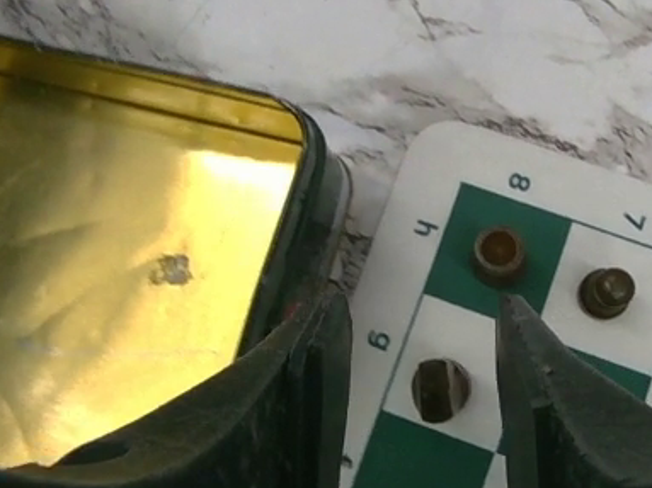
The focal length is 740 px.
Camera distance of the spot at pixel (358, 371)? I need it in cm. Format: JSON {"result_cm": 23.0}
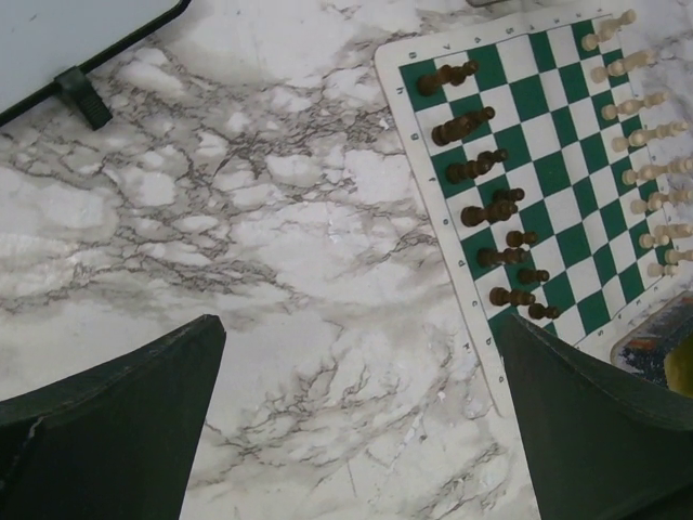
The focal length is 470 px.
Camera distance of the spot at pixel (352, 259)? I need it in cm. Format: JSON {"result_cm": 35.0}
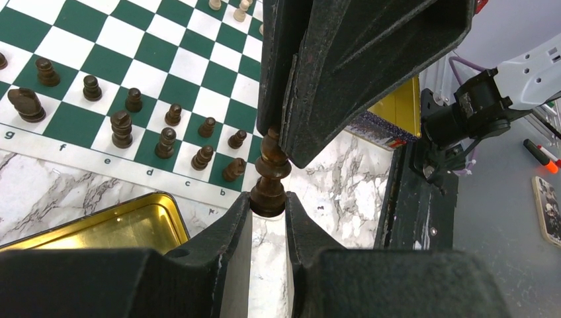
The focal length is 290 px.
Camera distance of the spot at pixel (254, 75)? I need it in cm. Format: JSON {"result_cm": 37.6}
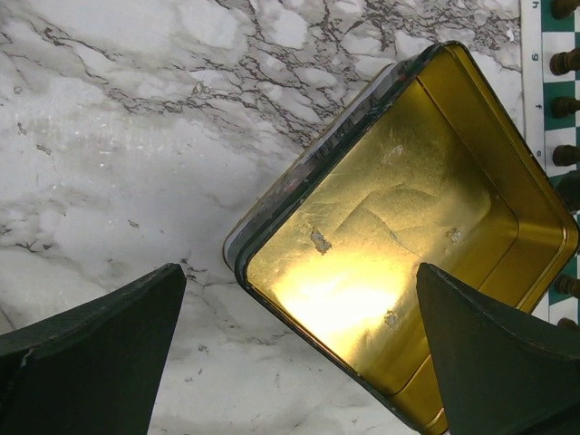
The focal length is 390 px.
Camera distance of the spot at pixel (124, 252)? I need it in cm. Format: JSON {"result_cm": 21.5}
